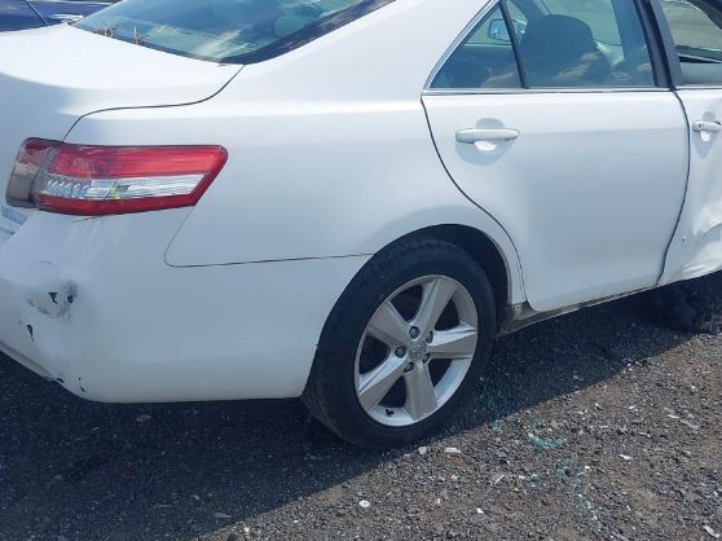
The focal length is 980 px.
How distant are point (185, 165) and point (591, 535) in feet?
5.56

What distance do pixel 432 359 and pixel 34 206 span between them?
1442 mm

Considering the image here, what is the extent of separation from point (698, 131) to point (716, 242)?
1.91ft

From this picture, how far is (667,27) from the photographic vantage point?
4044 mm

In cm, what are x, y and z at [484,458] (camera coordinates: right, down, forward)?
(44, 67, 349)

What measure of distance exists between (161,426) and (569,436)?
1.51 m

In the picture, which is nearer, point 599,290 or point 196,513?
point 196,513

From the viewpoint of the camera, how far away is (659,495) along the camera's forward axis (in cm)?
332

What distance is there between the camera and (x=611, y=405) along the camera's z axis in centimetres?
391

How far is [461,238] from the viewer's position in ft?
11.3

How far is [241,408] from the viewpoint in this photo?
12.4 feet

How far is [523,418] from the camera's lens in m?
3.78

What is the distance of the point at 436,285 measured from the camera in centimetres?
337

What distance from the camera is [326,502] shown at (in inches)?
127

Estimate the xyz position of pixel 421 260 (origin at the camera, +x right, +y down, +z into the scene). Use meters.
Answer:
(0.20, -0.03, 3.23)

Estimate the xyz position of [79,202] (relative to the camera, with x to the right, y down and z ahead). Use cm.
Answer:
(-77, -19, 275)

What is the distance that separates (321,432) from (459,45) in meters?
1.47

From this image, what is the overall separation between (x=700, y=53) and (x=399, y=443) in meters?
2.43

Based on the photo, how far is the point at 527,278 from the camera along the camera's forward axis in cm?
361

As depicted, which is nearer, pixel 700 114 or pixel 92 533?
pixel 92 533
